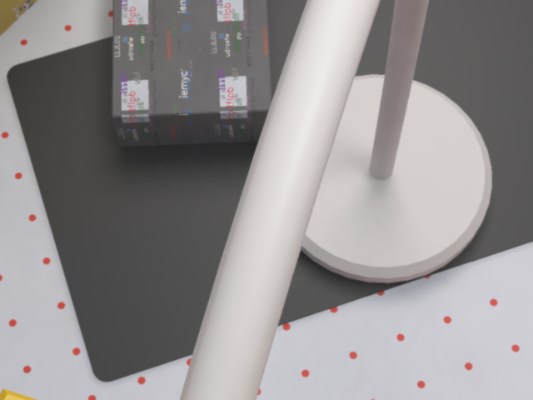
### Please determine how far apart point column 402, row 336 and point column 530, row 45 are. (Unit: cm)
21.0 centimeters

### What distance is point column 402, row 336 from the camera at in cm?
69.1 centimeters

### Checking: how far is point column 151, row 9 from my camera right now in cm?
72.6 centimeters

### Give me the range from the camera to point column 238, row 12. (Unit: cm)
72.5 centimeters

### Estimate the camera's range to point column 47, row 294. (Unit: cm)
70.2 centimeters

